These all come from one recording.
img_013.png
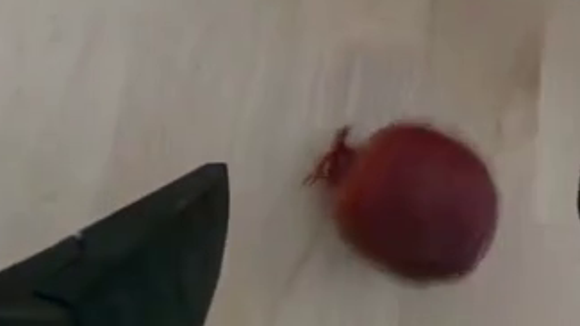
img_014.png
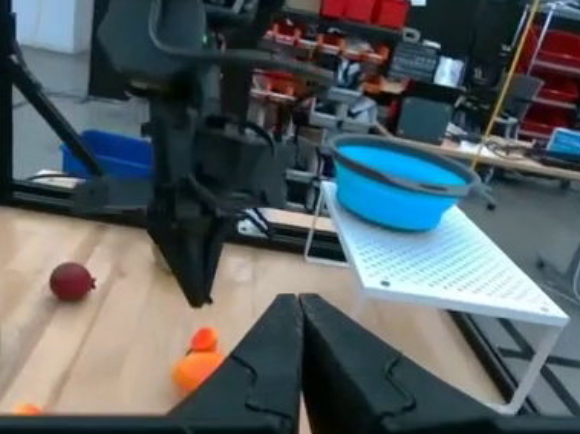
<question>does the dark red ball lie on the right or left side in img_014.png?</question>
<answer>left</answer>
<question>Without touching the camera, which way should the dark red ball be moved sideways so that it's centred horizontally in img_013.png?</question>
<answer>left</answer>
